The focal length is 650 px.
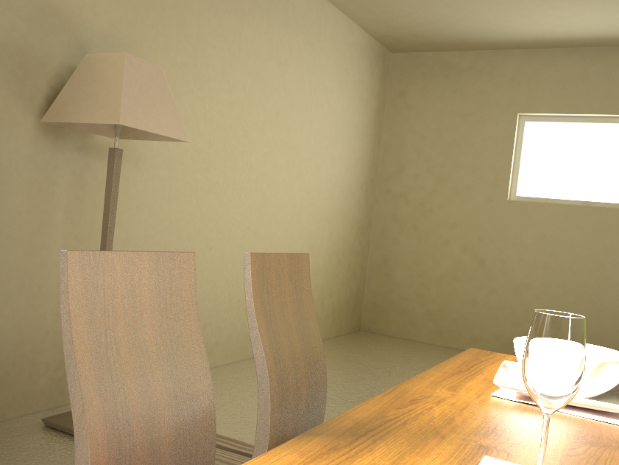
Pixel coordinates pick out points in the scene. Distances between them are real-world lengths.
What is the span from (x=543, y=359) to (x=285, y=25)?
15.0ft

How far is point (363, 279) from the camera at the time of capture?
699cm

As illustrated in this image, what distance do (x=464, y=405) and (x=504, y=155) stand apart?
5560mm

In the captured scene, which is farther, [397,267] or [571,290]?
[397,267]

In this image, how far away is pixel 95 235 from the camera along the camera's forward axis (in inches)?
137

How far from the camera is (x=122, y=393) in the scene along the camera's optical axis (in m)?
1.12

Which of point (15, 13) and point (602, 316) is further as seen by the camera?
point (602, 316)

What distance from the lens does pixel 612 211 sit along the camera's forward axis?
6013 millimetres

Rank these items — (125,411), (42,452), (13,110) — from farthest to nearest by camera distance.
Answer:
(13,110)
(42,452)
(125,411)

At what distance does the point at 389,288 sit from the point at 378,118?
1.79 metres

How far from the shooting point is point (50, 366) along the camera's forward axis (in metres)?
3.30

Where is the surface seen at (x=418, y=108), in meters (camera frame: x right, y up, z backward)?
(1.13, 1.29, -6.88)

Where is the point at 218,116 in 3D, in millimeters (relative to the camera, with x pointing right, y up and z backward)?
(-612, 773, -4370)

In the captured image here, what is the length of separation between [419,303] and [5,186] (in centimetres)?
469

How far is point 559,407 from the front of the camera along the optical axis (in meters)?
0.83

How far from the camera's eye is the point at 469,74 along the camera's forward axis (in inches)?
262

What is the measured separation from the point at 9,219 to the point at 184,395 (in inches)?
83.1

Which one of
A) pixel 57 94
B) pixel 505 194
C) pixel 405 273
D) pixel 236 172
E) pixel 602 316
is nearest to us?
pixel 57 94

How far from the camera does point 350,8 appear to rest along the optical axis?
5.73 meters

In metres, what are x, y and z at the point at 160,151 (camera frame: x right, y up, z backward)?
(-0.89, 0.48, -3.89)

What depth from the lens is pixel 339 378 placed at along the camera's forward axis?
4.76 meters

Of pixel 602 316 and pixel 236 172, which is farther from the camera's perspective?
pixel 602 316

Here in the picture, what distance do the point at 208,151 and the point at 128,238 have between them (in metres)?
0.91
